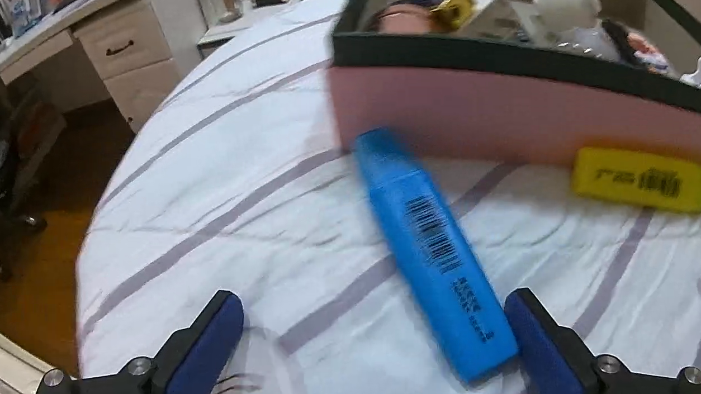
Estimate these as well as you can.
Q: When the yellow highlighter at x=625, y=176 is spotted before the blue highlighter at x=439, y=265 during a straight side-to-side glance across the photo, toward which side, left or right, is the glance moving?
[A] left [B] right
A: [A]
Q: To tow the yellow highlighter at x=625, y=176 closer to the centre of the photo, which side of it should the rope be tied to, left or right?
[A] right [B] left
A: [B]
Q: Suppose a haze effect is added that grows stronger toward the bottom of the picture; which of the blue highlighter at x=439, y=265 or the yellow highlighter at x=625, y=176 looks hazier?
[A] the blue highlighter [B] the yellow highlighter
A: [A]
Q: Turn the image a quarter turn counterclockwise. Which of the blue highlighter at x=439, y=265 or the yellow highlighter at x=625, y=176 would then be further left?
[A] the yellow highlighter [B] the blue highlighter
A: [A]
